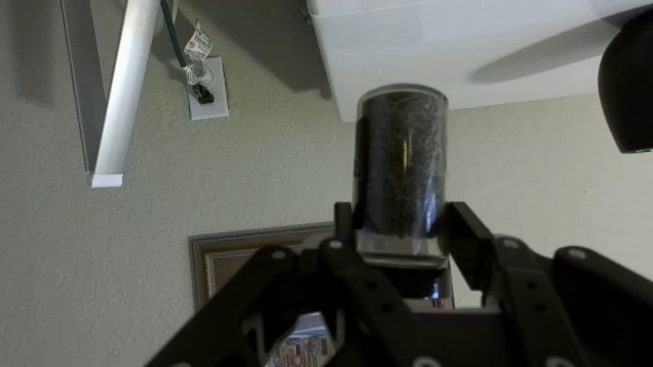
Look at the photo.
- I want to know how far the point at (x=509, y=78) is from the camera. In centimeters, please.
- The camera is 43.9 cm from the point at (x=509, y=78).
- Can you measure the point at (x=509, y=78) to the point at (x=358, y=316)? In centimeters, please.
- I get 43.6 cm.
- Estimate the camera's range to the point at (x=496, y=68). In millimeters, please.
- Roughly 393 mm.
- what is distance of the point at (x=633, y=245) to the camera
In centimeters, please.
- It's 68.5 cm away.
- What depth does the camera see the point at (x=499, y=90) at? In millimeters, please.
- 484 mm from the camera.
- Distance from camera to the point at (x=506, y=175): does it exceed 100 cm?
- nope
